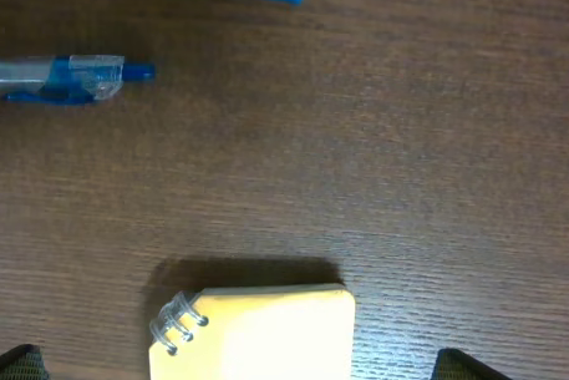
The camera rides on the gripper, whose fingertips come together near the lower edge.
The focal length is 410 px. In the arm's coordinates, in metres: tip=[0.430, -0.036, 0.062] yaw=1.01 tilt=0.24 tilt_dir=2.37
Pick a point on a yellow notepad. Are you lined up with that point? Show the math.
Yellow notepad: at (250, 349)
Where the gripper would land: (232, 269)
Gap right in the picture: about 0.008 m
Gap up in the picture: about -0.027 m
Picture right, in the arm's axes = (cos(yaw), sin(yaw)) = (cos(1.01), sin(1.01)) = (0.532, 0.847)
Picture up, in the arm's axes = (-sin(yaw), cos(yaw)) = (-0.847, 0.532)
Move = gap right * picture right + gap up * picture up = 0.008 * (0.532, 0.847) + (-0.027) * (-0.847, 0.532) = (0.027, -0.008) m
Goal = tip + move = (0.430, -0.036) + (0.027, -0.008) = (0.457, -0.044) m
Length of the move = sqrt(0.027^2 + (-0.008)^2) = 0.028 m
Lined up (within 0.02 m)? 0.028 >= 0.02, so no
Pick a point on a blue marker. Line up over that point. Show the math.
Blue marker: at (62, 80)
Where the gripper would land: (232, 269)
Gap right in the picture: about -0.058 m
Gap up in the picture: about 0.072 m
Picture right, in the arm's axes = (cos(yaw), sin(yaw)) = (cos(1.01), sin(1.01)) = (0.532, 0.847)
Picture up, in the arm's axes = (-sin(yaw), cos(yaw)) = (-0.847, 0.532)
Move = gap right * picture right + gap up * picture up = -0.058 * (0.532, 0.847) + 0.072 * (-0.847, 0.532) = (-0.092, -0.011) m
Goal = tip + move = (0.430, -0.036) + (-0.092, -0.011) = (0.338, -0.047) m
Length of the move = sqrt((-0.092)^2 + (-0.011)^2) = 0.093 m
Lined up already (within 0.02 m)? 0.093 >= 0.02, so no
